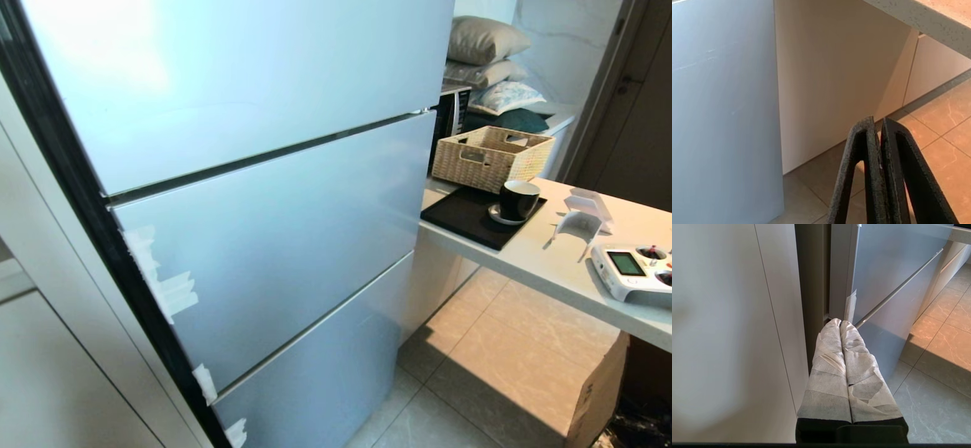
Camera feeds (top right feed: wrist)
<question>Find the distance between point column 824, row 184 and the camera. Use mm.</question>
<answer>1300 mm</answer>
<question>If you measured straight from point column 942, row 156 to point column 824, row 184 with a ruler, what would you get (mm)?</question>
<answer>476 mm</answer>
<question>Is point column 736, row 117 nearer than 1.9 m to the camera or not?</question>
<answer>yep</answer>
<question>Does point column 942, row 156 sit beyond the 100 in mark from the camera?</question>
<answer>nope</answer>
